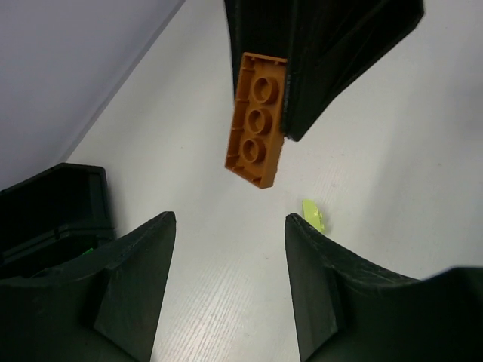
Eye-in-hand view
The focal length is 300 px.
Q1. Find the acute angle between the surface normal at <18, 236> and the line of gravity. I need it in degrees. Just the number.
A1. 89

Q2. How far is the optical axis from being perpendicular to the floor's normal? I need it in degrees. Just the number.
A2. 62

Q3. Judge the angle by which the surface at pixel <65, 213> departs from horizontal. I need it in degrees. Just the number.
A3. 2

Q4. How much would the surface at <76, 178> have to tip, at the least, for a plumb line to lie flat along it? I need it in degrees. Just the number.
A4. 7

